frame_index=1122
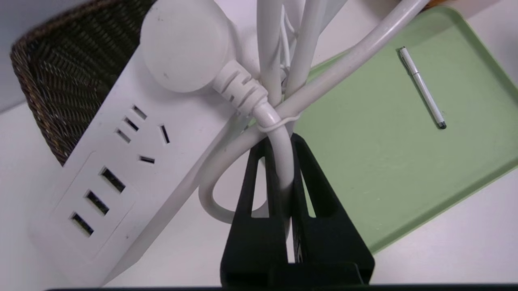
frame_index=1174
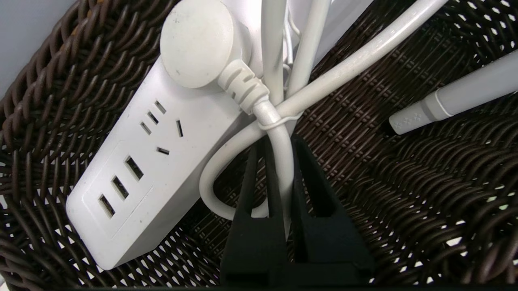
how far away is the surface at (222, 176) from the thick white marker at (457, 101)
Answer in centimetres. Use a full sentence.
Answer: A string stretched from the thick white marker at (457, 101) to the surface at (222, 176) would measure 15.2 cm.
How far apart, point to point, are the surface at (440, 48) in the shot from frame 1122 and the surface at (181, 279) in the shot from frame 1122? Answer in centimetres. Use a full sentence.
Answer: From the surface at (440, 48) in the shot from frame 1122 to the surface at (181, 279) in the shot from frame 1122 it is 51.5 cm.
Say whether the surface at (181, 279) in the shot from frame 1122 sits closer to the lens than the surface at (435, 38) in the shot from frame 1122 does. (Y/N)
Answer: Y.
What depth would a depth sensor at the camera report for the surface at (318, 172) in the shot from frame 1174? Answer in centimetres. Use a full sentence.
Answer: The camera is separated from the surface at (318, 172) in the shot from frame 1174 by 10.2 cm.
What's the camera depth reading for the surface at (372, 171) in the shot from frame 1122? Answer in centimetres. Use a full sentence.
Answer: Looking through the camera, the surface at (372, 171) in the shot from frame 1122 is about 37.1 cm away.
